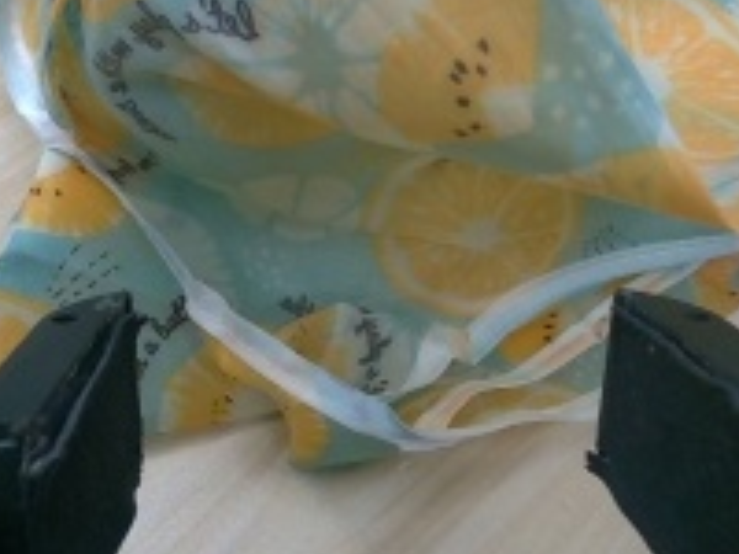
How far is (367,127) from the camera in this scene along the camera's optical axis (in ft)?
0.375

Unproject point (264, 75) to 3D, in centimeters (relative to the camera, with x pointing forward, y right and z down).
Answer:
(11.5, -1.5, -2.9)

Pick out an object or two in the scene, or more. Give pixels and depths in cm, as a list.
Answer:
- bag (415,193): 16.4 cm

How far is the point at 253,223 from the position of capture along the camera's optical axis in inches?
6.73

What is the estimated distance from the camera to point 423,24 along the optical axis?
101mm

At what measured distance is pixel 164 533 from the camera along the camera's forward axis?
0.551 feet

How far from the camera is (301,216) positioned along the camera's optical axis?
16.7 centimetres

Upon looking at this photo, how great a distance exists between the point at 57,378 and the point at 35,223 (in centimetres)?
9.5

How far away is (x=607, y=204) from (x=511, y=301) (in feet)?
0.094

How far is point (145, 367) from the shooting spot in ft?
0.547

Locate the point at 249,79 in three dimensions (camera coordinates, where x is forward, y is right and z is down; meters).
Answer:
(0.116, -0.018, -0.029)

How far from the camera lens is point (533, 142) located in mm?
103

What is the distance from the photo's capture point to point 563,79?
9.9cm

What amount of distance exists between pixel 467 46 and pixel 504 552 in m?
0.116

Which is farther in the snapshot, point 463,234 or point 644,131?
point 463,234

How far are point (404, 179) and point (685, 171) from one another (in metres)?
0.069

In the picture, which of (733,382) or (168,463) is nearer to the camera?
(733,382)

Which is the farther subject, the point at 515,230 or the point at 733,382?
the point at 515,230
